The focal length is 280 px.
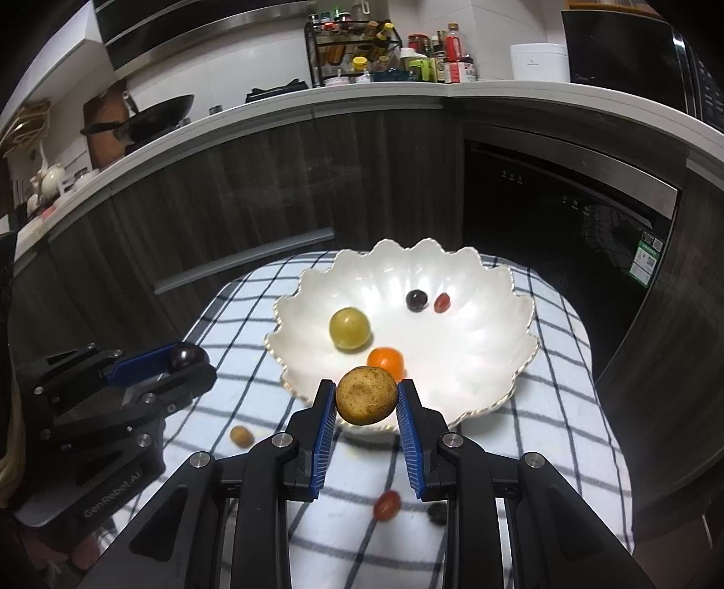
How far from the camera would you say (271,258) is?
753 mm

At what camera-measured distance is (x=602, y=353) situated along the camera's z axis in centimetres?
41.2

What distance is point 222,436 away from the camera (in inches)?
10.01

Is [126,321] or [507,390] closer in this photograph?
[507,390]

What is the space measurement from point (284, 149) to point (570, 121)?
63.6 cm

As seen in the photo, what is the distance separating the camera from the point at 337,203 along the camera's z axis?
0.718 metres

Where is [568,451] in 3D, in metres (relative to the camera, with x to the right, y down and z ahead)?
(0.192, 0.132, 0.188)

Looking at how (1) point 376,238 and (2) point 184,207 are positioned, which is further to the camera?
(1) point 376,238

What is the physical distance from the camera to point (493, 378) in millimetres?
250

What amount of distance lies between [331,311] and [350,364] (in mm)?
87

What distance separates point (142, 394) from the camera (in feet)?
0.311

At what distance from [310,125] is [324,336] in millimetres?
544

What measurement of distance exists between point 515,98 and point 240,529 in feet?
2.291

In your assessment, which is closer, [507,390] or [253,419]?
[507,390]

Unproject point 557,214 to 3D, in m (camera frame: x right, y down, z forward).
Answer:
(0.389, -0.199, 0.445)

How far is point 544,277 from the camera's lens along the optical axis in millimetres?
552

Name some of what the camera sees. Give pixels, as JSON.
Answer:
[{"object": "green label", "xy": [646, 259]}, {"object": "bottles", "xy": [453, 55]}]

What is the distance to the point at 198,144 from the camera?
19.57 inches
